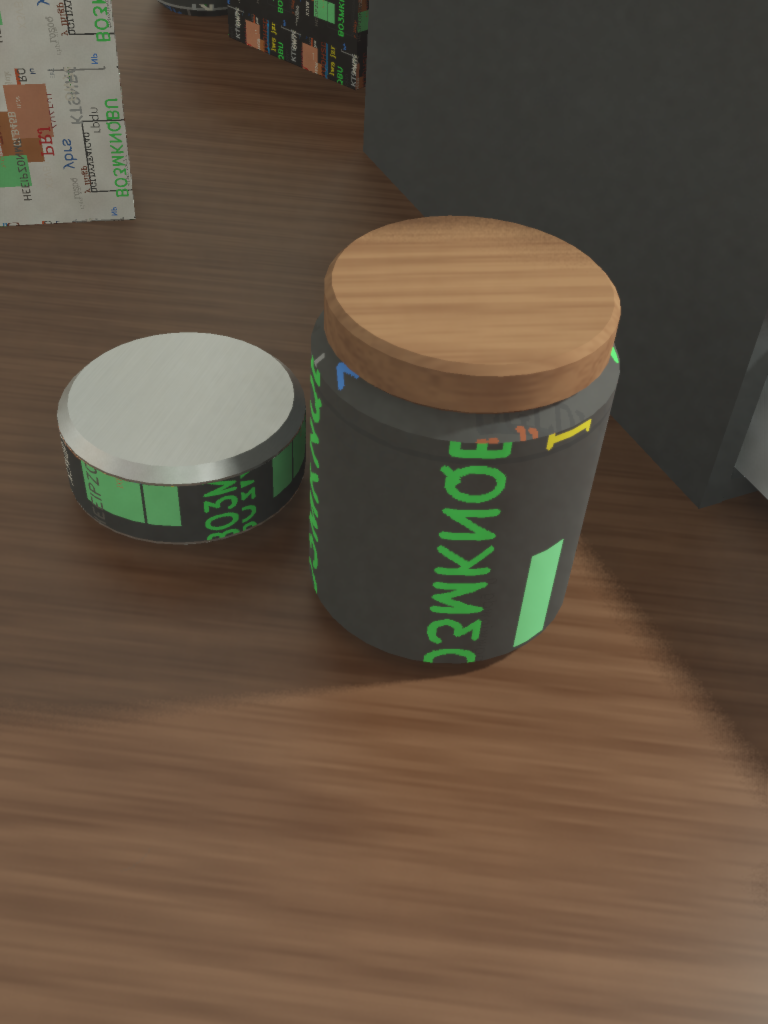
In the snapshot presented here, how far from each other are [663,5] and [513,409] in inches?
6.70

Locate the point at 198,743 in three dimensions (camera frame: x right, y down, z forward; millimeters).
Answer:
(-53, 66, 305)

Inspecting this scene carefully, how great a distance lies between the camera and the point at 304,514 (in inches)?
14.85

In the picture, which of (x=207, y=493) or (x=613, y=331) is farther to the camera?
(x=207, y=493)

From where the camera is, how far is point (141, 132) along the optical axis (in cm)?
60.3

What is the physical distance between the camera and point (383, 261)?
289 mm

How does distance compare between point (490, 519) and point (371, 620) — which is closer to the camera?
point (490, 519)

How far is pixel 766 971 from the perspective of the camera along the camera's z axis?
0.264 metres

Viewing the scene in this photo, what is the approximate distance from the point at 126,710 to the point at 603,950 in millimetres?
147

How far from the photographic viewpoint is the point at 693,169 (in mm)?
349

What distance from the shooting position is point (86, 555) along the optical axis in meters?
0.357

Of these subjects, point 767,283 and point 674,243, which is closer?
point 767,283

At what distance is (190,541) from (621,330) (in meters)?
0.183

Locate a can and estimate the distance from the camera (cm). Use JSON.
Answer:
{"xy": [183, 437], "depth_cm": 35.0}

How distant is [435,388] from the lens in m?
0.259

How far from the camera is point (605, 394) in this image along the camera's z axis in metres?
0.281

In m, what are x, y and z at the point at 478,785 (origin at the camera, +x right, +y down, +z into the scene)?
(0.027, 0.077, 0.299)

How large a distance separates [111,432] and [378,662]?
116 mm
